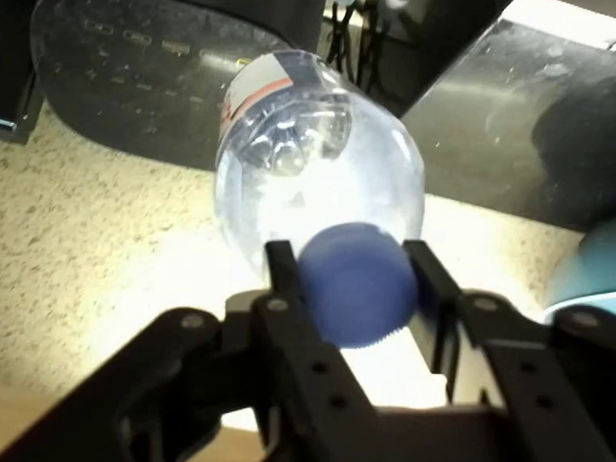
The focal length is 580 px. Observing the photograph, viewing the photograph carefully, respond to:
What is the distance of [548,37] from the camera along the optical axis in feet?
1.420

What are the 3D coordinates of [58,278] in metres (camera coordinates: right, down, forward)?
(-0.276, 0.053, 0.616)

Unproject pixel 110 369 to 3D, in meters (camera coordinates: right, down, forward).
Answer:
(-0.035, 0.025, 0.101)

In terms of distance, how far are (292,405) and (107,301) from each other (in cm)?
57.9

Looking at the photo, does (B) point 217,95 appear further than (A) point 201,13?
Yes

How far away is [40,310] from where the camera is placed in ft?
1.970

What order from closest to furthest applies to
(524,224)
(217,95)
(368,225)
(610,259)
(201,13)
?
(368,225) < (201,13) < (217,95) < (610,259) < (524,224)

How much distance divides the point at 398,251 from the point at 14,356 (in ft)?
1.817

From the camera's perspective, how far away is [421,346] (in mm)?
155

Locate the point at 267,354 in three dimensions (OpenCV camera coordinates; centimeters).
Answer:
(-0.8, 2.3, 10.9)

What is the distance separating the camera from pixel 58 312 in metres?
0.606

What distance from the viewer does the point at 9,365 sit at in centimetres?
57.7

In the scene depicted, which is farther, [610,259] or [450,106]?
[610,259]

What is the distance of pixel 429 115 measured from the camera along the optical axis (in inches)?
21.31

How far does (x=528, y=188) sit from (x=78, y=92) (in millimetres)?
469

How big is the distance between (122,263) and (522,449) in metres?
0.607

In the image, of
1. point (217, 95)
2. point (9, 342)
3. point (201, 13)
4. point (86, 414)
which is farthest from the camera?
point (9, 342)

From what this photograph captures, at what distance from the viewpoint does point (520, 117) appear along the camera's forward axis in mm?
525

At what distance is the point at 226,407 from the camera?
119 millimetres

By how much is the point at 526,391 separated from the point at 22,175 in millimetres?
656

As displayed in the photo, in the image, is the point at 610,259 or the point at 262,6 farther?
the point at 610,259

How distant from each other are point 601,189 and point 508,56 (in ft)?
0.775

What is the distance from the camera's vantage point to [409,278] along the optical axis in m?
0.154
